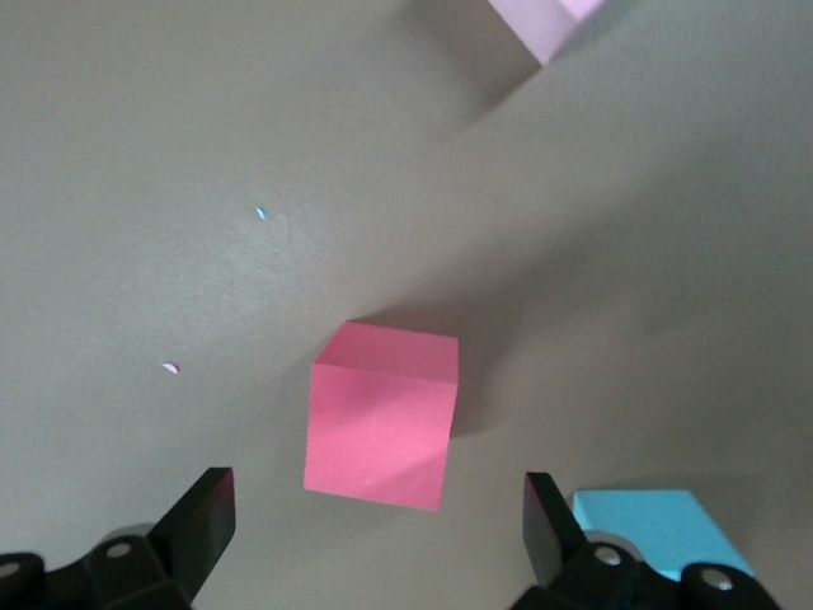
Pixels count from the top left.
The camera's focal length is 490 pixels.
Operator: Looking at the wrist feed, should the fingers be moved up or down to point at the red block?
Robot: up
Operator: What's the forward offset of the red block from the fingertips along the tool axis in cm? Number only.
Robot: 3.7
